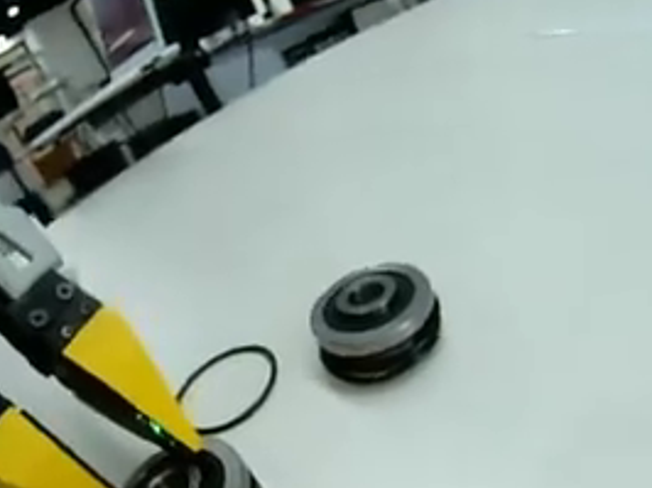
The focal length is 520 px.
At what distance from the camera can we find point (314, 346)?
0.616 feet

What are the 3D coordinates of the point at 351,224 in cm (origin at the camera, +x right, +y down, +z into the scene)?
(1.3, -1.0, 26.2)

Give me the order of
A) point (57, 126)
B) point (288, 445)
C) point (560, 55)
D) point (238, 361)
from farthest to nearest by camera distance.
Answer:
point (57, 126) > point (560, 55) > point (238, 361) > point (288, 445)

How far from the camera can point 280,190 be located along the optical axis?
34.5 centimetres

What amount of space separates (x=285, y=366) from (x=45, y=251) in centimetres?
9.4

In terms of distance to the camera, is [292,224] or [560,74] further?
[560,74]

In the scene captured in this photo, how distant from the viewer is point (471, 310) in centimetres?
17.4

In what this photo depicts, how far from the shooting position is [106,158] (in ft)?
9.783

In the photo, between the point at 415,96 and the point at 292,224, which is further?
the point at 415,96

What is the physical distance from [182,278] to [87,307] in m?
0.148

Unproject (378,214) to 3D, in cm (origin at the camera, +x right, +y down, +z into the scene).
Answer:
(2.7, -1.5, 26.1)

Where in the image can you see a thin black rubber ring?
(231,386)

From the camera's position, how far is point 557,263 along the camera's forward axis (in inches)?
6.96

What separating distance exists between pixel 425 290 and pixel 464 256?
0.048 m

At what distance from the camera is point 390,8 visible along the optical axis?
6.992ft

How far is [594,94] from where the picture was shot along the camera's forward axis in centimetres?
29.6

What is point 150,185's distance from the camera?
0.513m

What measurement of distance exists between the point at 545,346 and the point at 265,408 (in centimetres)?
9.4
